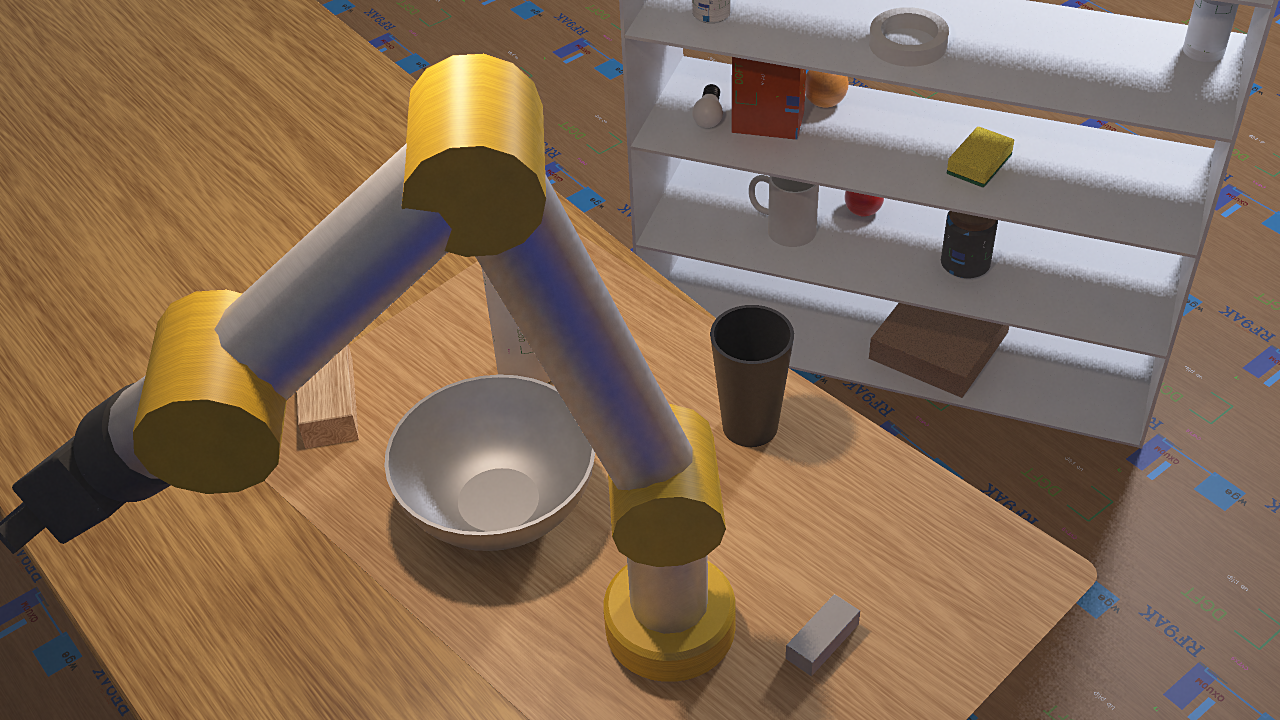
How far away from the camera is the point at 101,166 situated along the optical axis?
153.3 centimetres

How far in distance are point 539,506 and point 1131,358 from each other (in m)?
1.486

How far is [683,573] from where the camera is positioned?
1.025 m

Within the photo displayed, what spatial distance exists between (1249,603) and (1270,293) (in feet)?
2.124

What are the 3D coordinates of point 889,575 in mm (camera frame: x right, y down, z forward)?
(189, 163, 1142)

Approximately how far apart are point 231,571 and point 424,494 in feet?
0.521

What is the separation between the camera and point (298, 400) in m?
1.249

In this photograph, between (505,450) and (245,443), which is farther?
(505,450)

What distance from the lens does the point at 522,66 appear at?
303.6 cm

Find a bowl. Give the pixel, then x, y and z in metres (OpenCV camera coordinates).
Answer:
(489, 462), at (-0.123, 0.083, 1.229)

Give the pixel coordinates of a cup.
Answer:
(751,381)

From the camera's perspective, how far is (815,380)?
2.401 metres

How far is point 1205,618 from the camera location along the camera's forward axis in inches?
81.19

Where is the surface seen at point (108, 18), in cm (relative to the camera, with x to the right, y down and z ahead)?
(-60.7, -39.0, 172.5)

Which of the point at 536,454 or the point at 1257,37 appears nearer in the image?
the point at 536,454

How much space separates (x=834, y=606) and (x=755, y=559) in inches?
3.19

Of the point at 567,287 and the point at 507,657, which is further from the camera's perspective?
the point at 507,657

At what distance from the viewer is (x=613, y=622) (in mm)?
1080

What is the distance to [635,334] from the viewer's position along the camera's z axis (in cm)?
133.4
